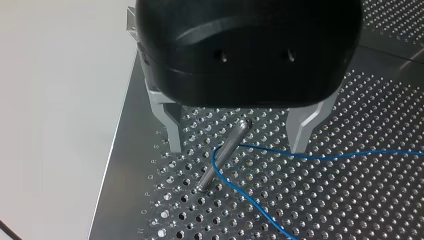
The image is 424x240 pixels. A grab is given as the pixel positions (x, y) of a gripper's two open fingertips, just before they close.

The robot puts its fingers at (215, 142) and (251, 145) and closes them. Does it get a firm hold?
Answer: Yes

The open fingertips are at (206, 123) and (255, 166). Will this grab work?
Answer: Yes

